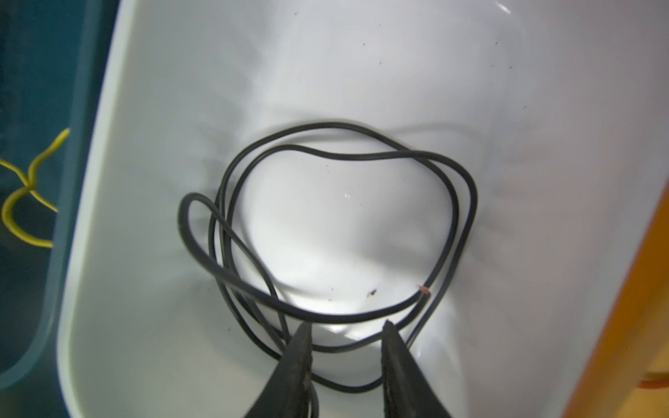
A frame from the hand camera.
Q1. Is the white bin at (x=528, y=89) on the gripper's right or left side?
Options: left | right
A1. right

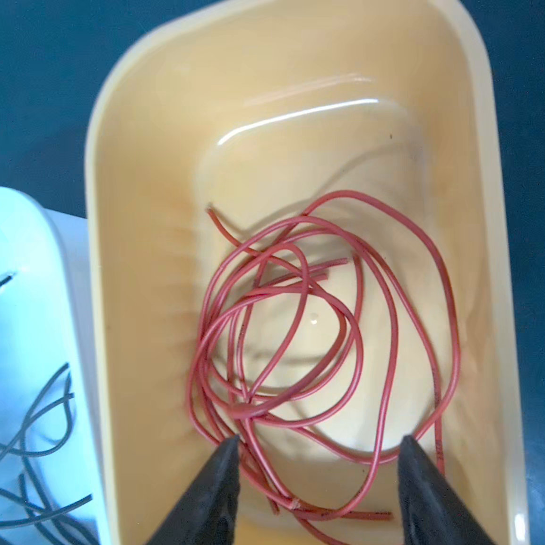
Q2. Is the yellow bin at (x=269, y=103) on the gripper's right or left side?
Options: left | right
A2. left

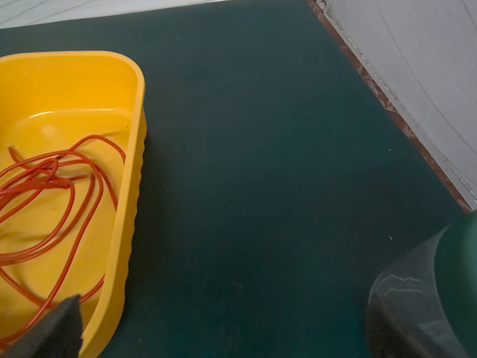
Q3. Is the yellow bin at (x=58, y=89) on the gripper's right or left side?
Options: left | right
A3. left

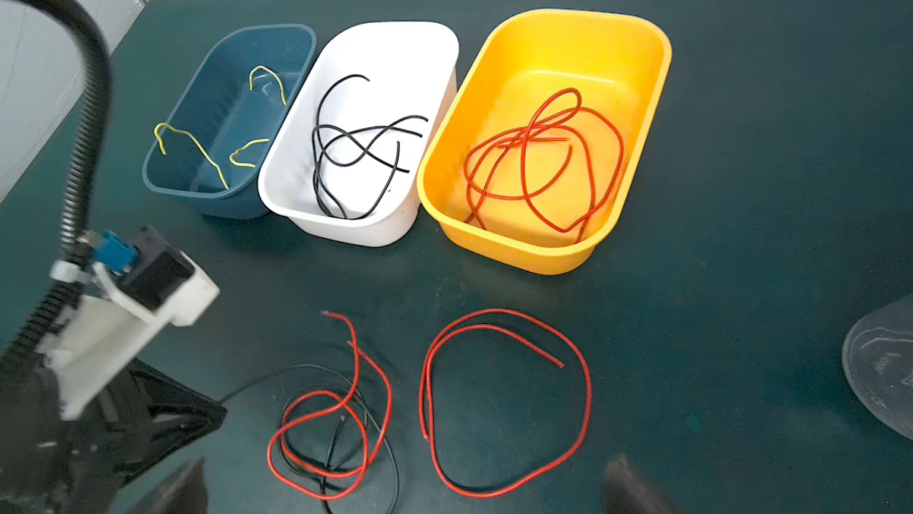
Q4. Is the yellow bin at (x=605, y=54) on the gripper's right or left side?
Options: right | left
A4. right

